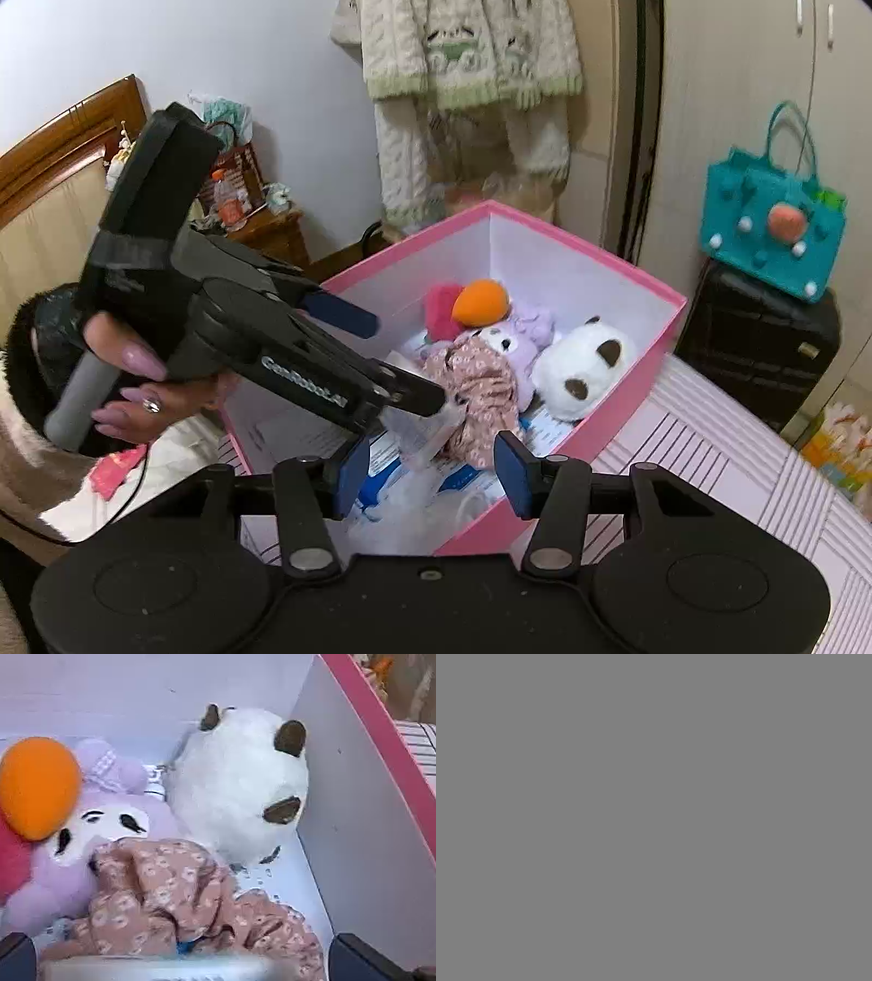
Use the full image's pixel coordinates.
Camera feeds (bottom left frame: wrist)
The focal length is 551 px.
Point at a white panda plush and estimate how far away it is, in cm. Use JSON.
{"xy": [244, 795], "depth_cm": 25.9}
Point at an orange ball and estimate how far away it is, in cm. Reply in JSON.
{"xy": [36, 787], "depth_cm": 23.2}
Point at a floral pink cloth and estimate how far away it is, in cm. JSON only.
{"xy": [186, 905], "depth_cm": 20.6}
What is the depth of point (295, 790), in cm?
26.4
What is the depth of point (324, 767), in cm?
28.2
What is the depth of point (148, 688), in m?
0.286
